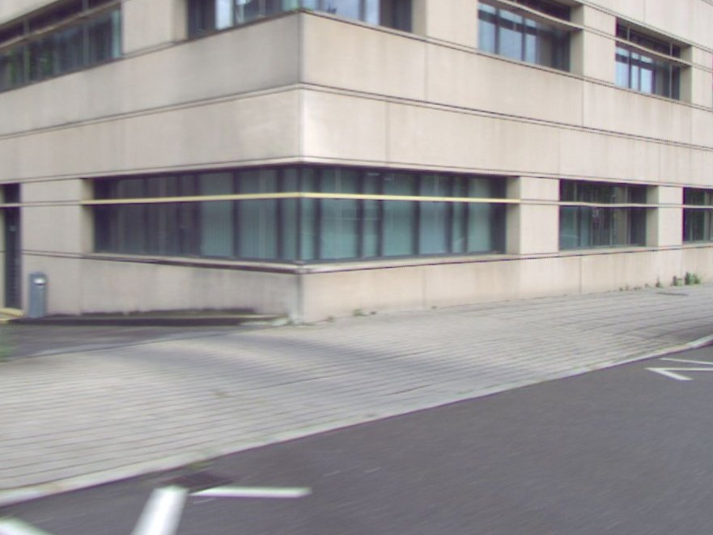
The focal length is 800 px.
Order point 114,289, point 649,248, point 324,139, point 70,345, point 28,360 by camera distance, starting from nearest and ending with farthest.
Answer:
point 28,360 < point 70,345 < point 324,139 < point 114,289 < point 649,248

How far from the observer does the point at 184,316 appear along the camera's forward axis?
583 inches

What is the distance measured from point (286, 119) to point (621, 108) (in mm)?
12066

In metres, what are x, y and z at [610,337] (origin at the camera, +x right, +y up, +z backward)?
(3.65, -0.97, -12.64)

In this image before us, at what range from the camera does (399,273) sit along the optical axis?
607 inches

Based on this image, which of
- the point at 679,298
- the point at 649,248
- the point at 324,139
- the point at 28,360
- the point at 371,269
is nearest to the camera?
the point at 28,360

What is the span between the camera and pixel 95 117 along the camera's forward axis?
57.0 ft

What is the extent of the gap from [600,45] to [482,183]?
5153 millimetres

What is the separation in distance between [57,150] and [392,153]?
28.0 feet

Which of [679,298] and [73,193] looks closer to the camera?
[73,193]

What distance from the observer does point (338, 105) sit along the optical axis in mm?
13864

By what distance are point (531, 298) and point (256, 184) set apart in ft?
22.0

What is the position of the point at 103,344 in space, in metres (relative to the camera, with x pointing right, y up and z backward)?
(-3.38, -1.01, -10.46)

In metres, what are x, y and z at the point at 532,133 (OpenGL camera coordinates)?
(3.86, 2.91, -18.88)

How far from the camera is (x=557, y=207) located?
19898 millimetres

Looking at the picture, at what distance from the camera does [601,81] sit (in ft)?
70.4

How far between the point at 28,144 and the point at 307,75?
973 cm

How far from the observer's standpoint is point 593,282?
70.4 ft

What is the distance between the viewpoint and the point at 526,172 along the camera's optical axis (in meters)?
18.8

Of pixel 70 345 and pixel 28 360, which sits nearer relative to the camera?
pixel 28 360

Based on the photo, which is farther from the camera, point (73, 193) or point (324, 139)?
point (73, 193)

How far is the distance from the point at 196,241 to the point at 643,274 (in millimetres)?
13506

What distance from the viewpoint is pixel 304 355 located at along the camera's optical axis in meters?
9.80
